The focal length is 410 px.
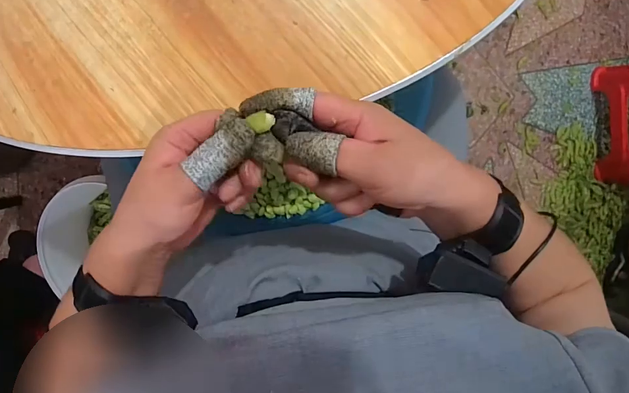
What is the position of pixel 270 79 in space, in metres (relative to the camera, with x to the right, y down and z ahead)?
(-0.034, -0.091, 0.304)

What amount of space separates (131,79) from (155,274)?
0.158 m

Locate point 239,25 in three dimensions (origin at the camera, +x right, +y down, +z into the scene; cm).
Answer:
(-5.8, -13.5, 29.6)

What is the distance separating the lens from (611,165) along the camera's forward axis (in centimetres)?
108.7

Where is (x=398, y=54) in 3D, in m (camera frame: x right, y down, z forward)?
(0.071, -0.113, 0.311)

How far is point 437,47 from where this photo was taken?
313 millimetres

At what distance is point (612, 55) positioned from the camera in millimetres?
1113

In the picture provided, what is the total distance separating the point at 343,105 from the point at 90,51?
0.219 metres

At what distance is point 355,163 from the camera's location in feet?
0.782

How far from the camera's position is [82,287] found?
26.2 cm

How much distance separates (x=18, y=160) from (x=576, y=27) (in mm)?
1878

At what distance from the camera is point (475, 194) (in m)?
0.263

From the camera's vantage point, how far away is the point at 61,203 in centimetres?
67.8

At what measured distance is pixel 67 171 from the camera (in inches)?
39.60

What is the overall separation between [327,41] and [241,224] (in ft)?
0.867

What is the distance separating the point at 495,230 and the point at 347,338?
140mm

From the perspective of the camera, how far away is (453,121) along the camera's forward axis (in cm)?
54.3
